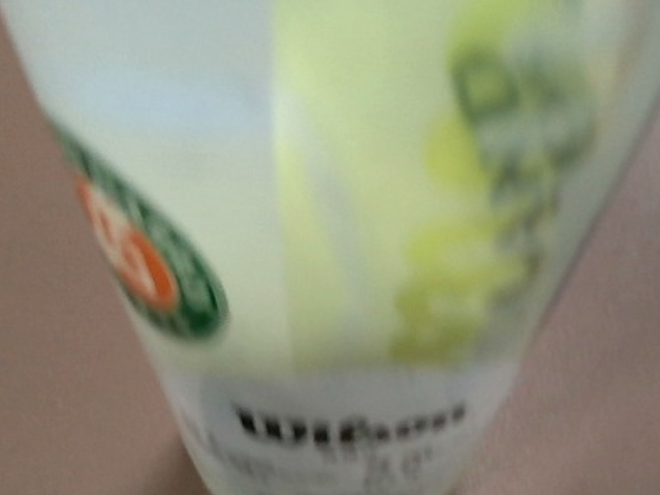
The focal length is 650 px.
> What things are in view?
Only a blurry, pale white and yellow-green container with printed labels is in view.
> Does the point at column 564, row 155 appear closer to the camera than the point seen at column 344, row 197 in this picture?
nope
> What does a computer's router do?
A router forwards data between networks, such as a home network and the internet.
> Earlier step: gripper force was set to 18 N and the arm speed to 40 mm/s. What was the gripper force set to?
The gripper force was set to 18 N.
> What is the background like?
It is a plain, brownish-pink surface.
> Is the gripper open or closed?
I can't tell, because no gripper fingers are visible in the photo.
